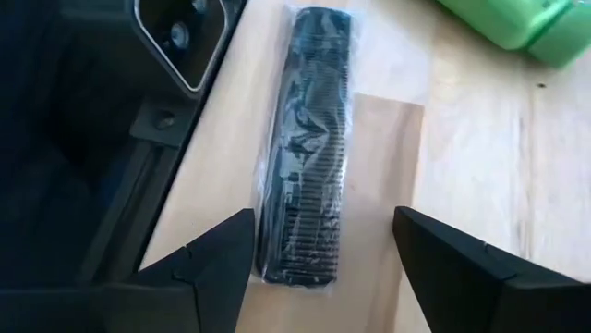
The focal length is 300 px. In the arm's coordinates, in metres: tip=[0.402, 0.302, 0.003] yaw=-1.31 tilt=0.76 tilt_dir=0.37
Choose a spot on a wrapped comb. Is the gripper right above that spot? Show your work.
Wrapped comb: pixel (305, 147)
Spot straight below the gripper: (330, 220)
Error right in the picture ≈ -0.009 m
Error up in the picture ≈ 0.030 m
Picture right, in the arm's axes = (cos(yaw), sin(yaw)) = (cos(-1.31), sin(-1.31)) = (0.258, -0.966)
Picture up, in the arm's axes = (-sin(yaw), cos(yaw)) = (0.966, 0.258)
Move = error right * picture right + error up * picture up = -0.009 * (0.258, -0.966) + 0.030 * (0.966, 0.258) = (0.027, 0.016) m
Target = tip + move = (0.402, 0.302) + (0.027, 0.016) = (0.429, 0.318) m
Distance to move = sqrt(0.027^2 + 0.016^2) = 0.031 m
Lined up (within 0.02 m)? 0.031 >= 0.02, so no
